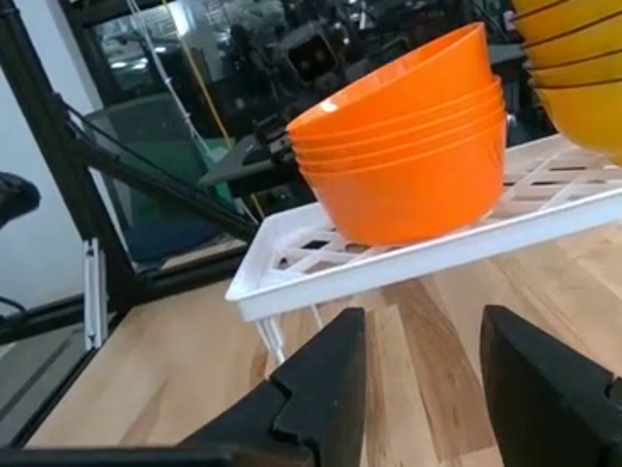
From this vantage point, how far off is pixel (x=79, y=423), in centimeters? Pixel (x=79, y=423) sits about 54.2 centimeters away.
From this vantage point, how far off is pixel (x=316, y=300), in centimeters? Pixel (x=316, y=300) sits about 26.8 centimeters away.
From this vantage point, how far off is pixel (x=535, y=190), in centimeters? Pixel (x=535, y=190) sits about 31.1 centimeters away.
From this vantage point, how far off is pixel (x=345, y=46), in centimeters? Pixel (x=345, y=46) sits about 57.1 centimeters away.
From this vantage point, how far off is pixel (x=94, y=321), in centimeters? Pixel (x=94, y=321) sits about 74.5 centimeters away.
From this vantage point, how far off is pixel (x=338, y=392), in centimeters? Pixel (x=338, y=392) sits about 7.0 centimeters away.
